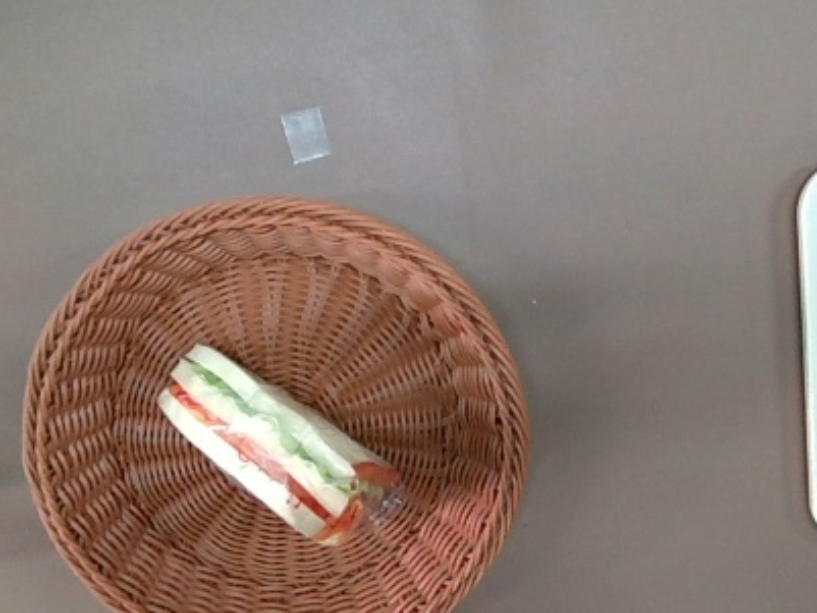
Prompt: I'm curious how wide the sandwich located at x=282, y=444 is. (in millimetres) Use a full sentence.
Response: The true width of the sandwich located at x=282, y=444 is 54mm.

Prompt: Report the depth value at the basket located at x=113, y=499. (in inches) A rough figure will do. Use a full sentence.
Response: Looking through the camera, the basket located at x=113, y=499 is about 20in away.

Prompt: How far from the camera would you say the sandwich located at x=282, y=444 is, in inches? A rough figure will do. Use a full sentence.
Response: From the viewpoint of this photo, the sandwich located at x=282, y=444 is 17in away.

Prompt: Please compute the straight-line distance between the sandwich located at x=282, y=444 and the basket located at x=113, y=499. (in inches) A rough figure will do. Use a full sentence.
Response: The direct distance between the sandwich located at x=282, y=444 and the basket located at x=113, y=499 works out to 6in.

